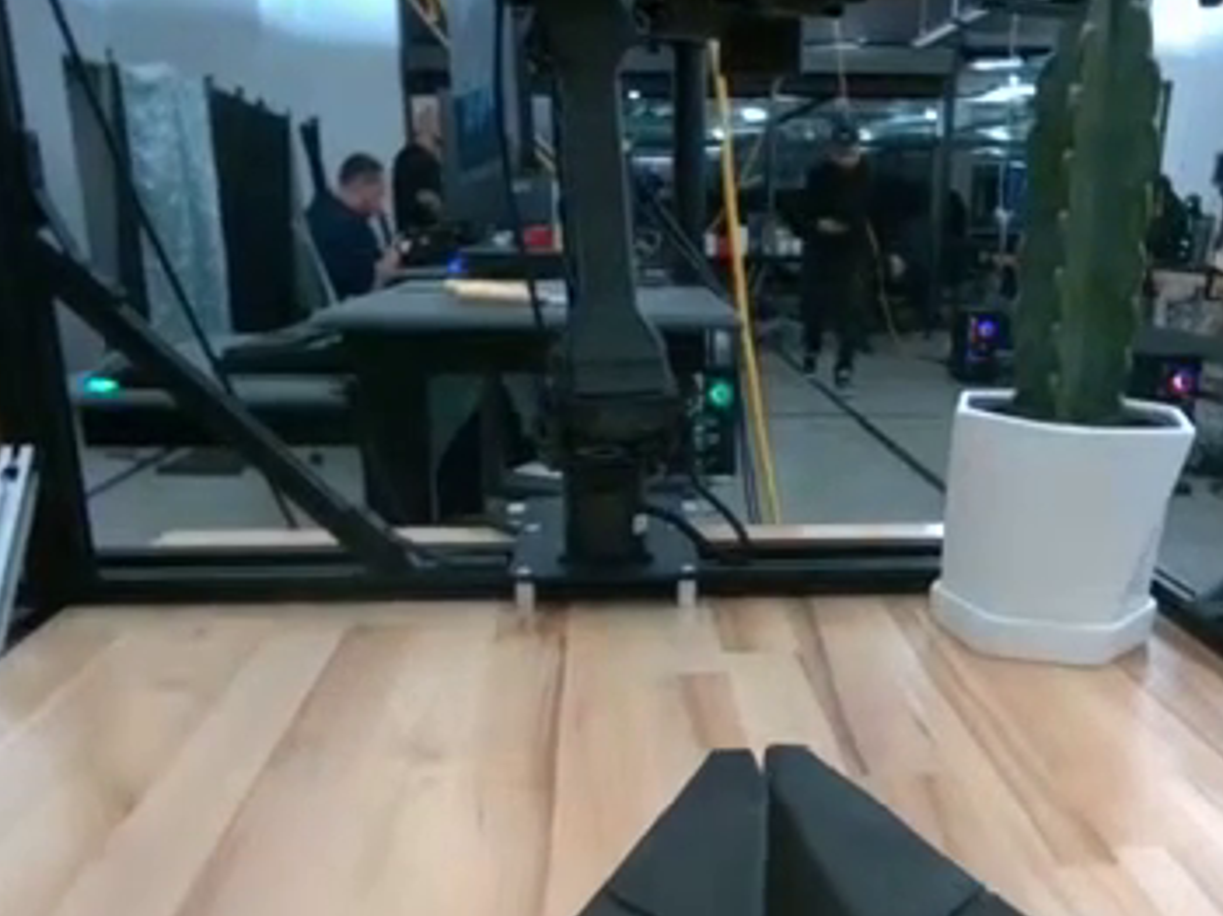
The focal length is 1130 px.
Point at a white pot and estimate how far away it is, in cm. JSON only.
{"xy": [1057, 501], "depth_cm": 62.3}
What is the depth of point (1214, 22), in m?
5.201
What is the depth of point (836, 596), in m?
0.773
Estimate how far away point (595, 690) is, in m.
0.623
